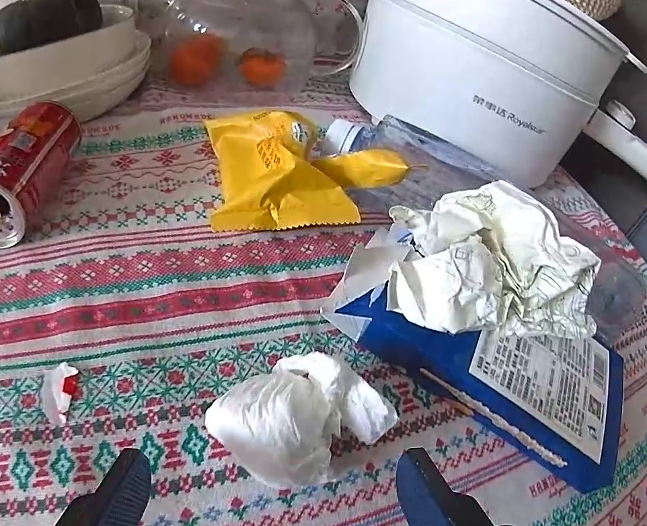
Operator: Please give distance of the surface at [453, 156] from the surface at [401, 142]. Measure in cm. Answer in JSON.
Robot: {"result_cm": 3.2}
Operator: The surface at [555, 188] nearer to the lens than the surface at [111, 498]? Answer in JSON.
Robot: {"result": false}
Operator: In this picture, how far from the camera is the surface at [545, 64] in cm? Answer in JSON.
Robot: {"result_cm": 24.5}
